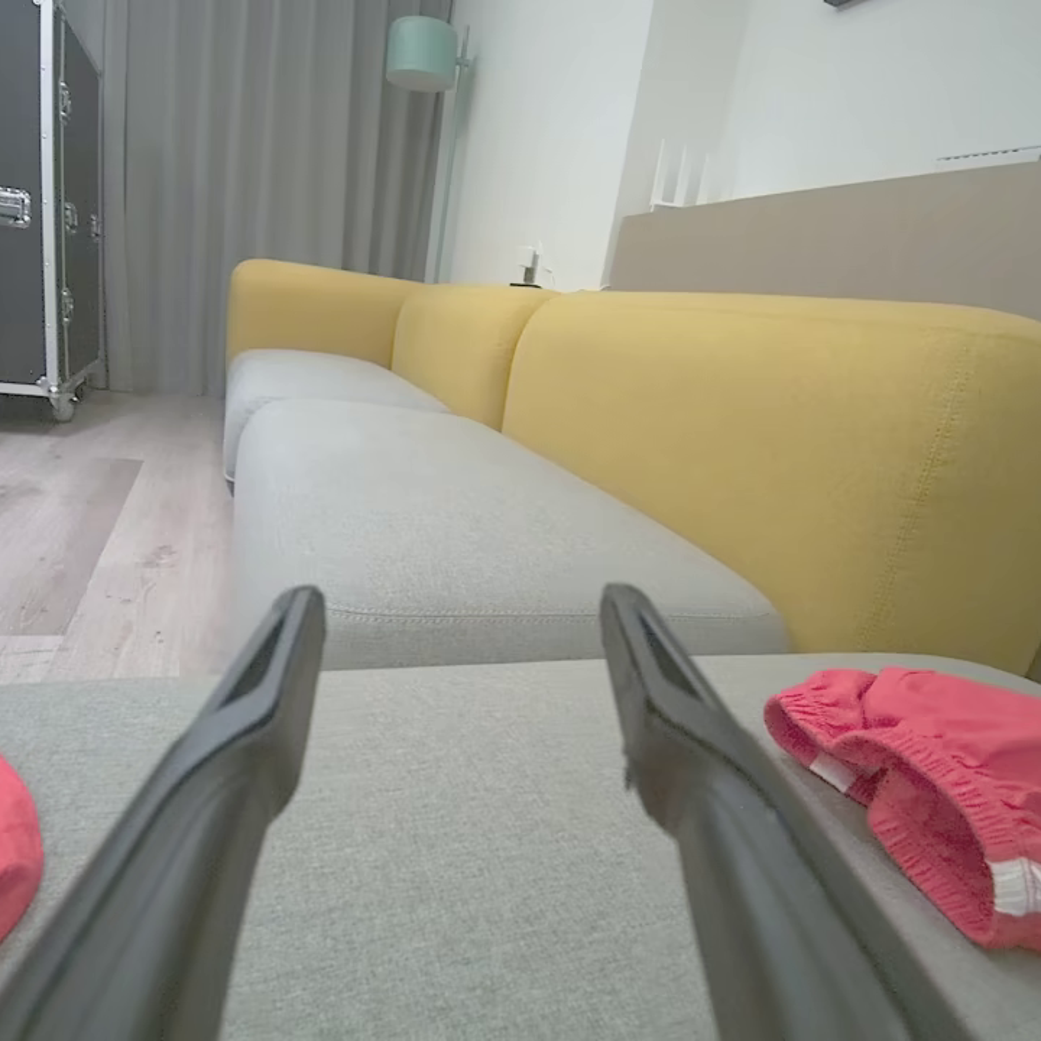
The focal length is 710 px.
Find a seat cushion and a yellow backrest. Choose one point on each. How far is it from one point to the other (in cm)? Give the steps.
Seat cushion: pixel (460, 544), depth: about 72.9 cm
Yellow backrest: pixel (865, 443), depth: about 75.0 cm
Gap across the image: about 44.7 cm
Depth gap = 75.0 - 72.9 = 2.1 cm
Straight-line distance = sqrt(gap across the image^2 + depth gap^2) = sqrt(44.7^2 + 2.1^2) = 44.7 cm
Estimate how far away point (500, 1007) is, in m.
0.22
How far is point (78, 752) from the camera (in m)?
0.32
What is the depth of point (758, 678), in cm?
50.6
